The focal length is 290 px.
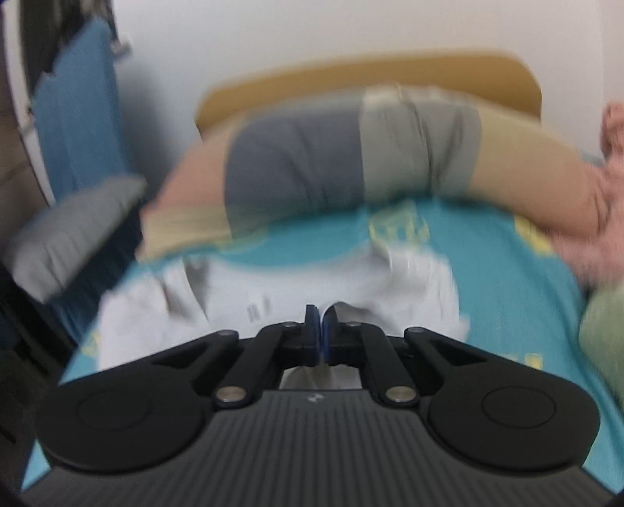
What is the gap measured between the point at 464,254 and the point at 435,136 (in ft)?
0.46

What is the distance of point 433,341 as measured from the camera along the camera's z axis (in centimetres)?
7.8

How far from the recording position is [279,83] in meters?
0.57

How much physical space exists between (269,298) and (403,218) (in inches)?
7.14

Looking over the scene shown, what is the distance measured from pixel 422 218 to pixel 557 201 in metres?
0.18

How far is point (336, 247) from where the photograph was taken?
294mm

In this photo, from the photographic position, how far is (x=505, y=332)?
0.17 metres

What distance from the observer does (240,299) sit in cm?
21.2

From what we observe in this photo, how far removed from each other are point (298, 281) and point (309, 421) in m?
0.17

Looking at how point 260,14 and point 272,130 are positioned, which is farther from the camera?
point 260,14

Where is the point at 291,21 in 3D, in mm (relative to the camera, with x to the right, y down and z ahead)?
(-65, -554, 570)

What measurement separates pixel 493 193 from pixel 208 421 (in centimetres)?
33.9

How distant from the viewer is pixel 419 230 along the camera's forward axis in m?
0.29

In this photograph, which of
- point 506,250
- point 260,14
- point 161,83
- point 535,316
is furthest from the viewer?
point 161,83

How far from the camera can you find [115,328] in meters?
0.16

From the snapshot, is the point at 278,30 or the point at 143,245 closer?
the point at 143,245

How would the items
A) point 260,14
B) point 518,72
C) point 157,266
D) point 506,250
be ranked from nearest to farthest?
point 506,250 → point 157,266 → point 518,72 → point 260,14

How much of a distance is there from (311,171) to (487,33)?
653 mm

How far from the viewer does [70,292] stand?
0.45 m

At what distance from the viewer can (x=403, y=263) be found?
0.18 m

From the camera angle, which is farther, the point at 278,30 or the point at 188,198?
the point at 278,30

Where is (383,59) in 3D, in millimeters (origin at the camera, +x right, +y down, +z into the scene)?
(147, -413, 549)

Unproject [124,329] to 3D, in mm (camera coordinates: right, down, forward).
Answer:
(-130, 59, 158)
